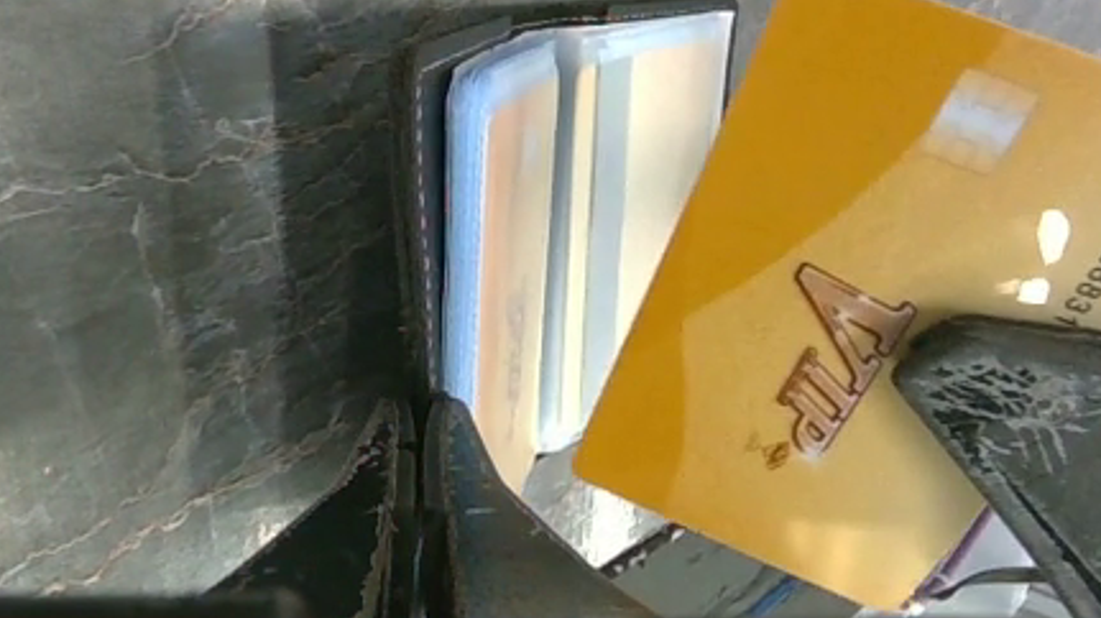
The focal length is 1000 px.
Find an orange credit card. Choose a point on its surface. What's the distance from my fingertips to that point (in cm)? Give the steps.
Where the fingertips would meet: at (420, 429), depth ≈ 14.9 cm
Orange credit card: at (920, 164), depth ≈ 12.3 cm
Forward = object depth - fingertip depth = 12.3 - 14.9 = -2.6 cm
Right of the fingertips ≈ 6.2 cm
Down from the fingertips ≈ -3.6 cm
Straight-line distance = √(forward² + right² + down²) = √((-2.6)² + 6.2² + (-3.6)²) = 7.6 cm
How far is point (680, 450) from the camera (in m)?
0.149
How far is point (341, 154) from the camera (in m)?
0.175
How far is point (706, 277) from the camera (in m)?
0.138
